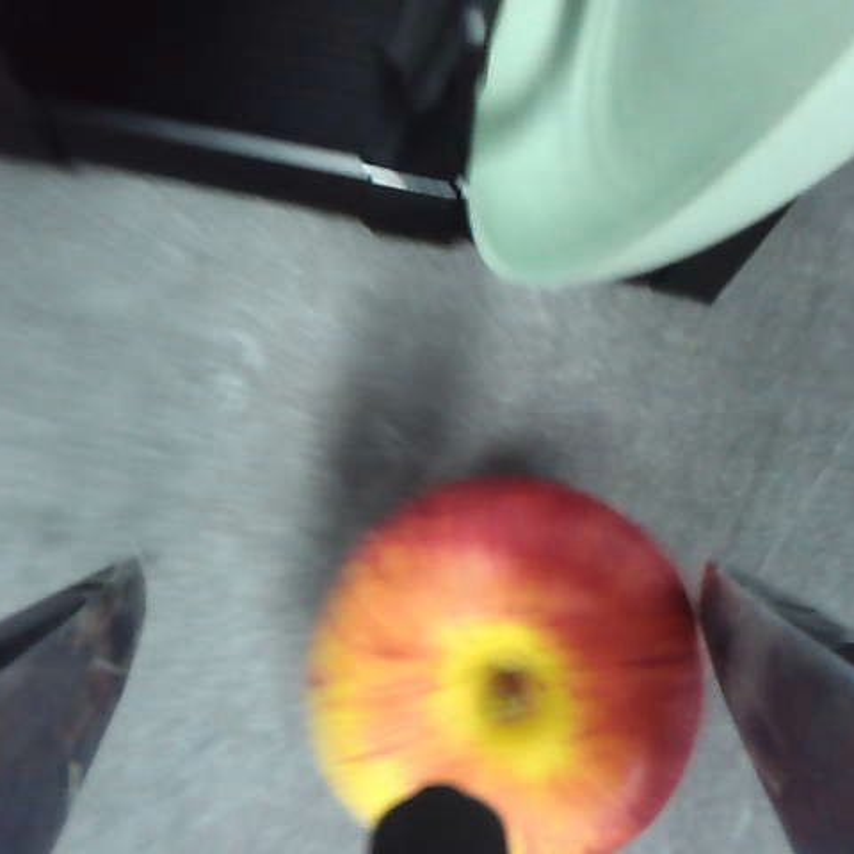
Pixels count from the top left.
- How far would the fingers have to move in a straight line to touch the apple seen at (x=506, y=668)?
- 1.9 centimeters.
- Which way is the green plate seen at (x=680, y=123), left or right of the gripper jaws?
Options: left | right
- right
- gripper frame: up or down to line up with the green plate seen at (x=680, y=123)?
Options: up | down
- up
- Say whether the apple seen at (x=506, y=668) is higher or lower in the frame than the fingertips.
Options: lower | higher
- lower
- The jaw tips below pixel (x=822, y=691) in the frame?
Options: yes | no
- no
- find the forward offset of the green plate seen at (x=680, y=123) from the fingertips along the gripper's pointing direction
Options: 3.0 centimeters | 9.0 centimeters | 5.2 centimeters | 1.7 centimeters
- 3.0 centimeters
